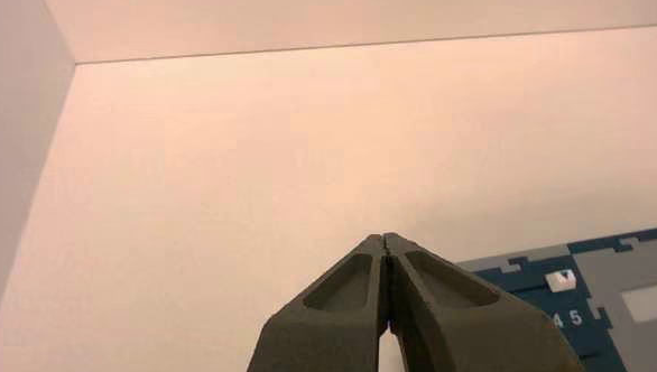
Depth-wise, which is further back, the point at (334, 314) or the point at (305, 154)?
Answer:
the point at (305, 154)
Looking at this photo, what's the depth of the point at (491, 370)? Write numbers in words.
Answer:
seven centimetres
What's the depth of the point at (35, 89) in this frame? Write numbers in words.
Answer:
fifty-four centimetres
